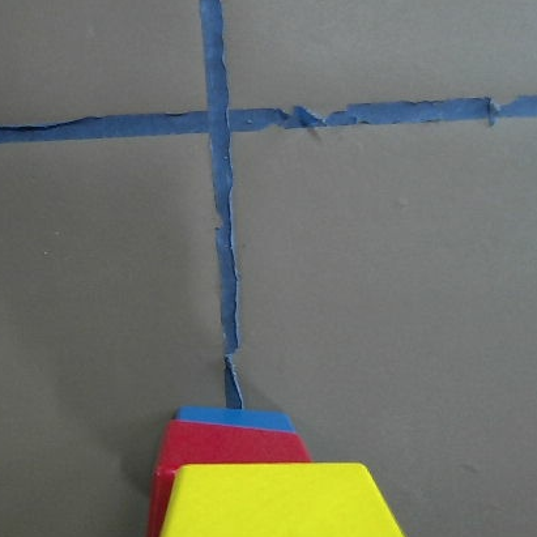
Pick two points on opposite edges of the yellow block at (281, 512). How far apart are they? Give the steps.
Physical size ≈ 5.5 cm
Endpoints: (167, 512), (390, 512)
Size in pixels = 390 - 167 = 223 px
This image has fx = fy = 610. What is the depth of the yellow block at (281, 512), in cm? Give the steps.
Depth = focal length * physical size / size in pixels = 610 * 5.5 / 223 = 15.0 cm
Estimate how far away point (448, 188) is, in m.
0.282
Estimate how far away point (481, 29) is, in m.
0.282
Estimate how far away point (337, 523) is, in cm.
14.8
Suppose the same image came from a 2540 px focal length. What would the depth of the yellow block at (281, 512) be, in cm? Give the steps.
Depth = focal length * physical size / size in pixels = 2540 * 5.5 / 223 = 62.6 cm
